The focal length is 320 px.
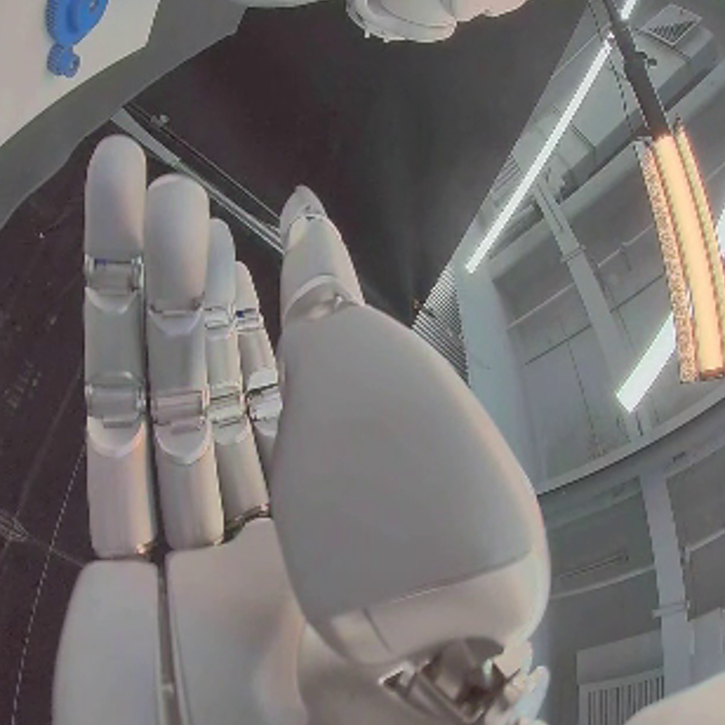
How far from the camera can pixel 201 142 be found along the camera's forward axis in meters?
0.901

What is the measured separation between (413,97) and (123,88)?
108.2cm

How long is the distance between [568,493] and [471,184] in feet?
4.978

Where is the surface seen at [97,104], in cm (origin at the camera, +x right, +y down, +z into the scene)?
(-27.9, -21.5, 21.3)

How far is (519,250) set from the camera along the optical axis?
9.364 feet

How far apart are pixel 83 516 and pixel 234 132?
1035 millimetres

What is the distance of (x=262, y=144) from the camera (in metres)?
0.980

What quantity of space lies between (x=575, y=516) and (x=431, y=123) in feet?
6.268

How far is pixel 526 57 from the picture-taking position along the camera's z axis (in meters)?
1.042

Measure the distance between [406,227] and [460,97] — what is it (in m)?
0.498

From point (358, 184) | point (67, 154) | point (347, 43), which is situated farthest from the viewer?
point (358, 184)

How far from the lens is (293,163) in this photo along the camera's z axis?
104.3 centimetres

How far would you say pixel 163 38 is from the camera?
0.266 metres

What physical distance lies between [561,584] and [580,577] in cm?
14.1

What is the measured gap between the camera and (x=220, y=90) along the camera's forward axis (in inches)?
33.00

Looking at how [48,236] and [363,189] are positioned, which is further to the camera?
[363,189]

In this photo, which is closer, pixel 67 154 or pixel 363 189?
pixel 67 154

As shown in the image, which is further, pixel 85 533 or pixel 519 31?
pixel 519 31

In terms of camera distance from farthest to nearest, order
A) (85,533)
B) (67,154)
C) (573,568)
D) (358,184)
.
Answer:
(573,568) > (358,184) > (85,533) > (67,154)

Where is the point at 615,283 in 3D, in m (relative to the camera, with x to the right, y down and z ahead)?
(2.142, -0.468, 2.176)

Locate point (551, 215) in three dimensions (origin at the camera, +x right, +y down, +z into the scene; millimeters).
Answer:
(1568, -916, 2231)

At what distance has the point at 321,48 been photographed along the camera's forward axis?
2.889ft

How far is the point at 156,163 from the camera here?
68.2 cm
